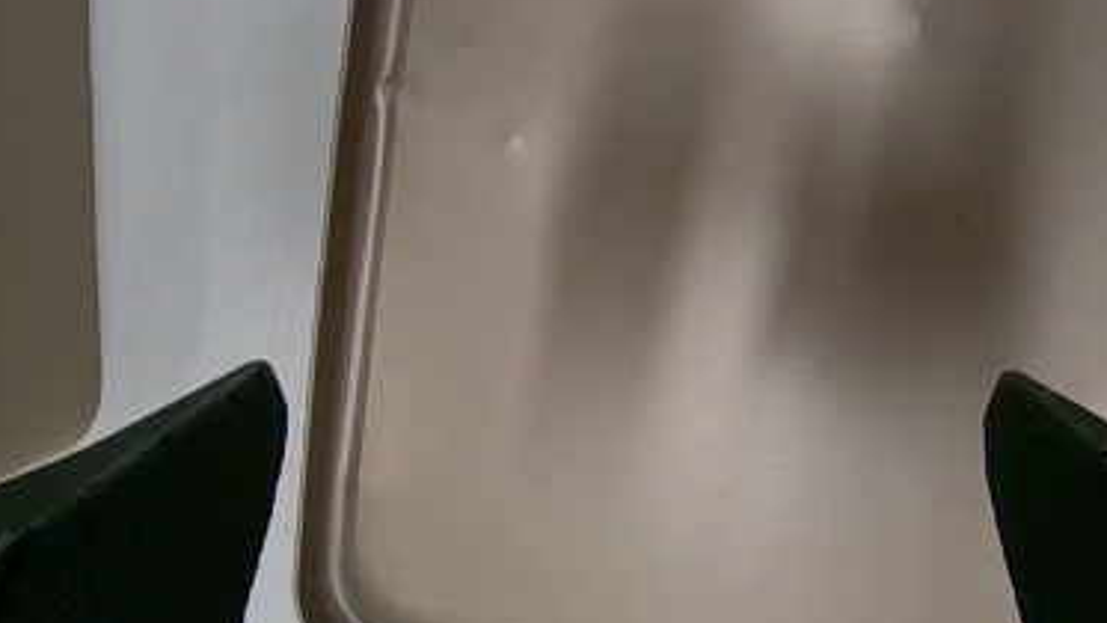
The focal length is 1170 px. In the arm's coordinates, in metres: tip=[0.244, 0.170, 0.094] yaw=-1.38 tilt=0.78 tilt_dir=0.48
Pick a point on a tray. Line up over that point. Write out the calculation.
Tray: at (749, 143)
Where the gripper would land: (746, 300)
Error right in the picture ≈ 0.001 m
Error up in the picture ≈ 0.030 m
Picture right, in the arm's axes = (cos(yaw), sin(yaw)) = (cos(-1.38), sin(-1.38)) = (0.190, -0.982)
Picture up, in the arm's axes = (-sin(yaw), cos(yaw)) = (0.982, 0.190)
Move = error right × picture right + error up × picture up = 0.001 × (0.190, -0.982) + 0.030 × (0.982, 0.190) = (0.030, 0.005) m
New position = tip + move = (0.244, 0.170) + (0.030, 0.005) = (0.274, 0.175) m
Distance to move = √(0.030² + 0.005²) = 0.030 m
Lined up before the move (within 0.02 m)? 0.030 ≥ 0.02, so no
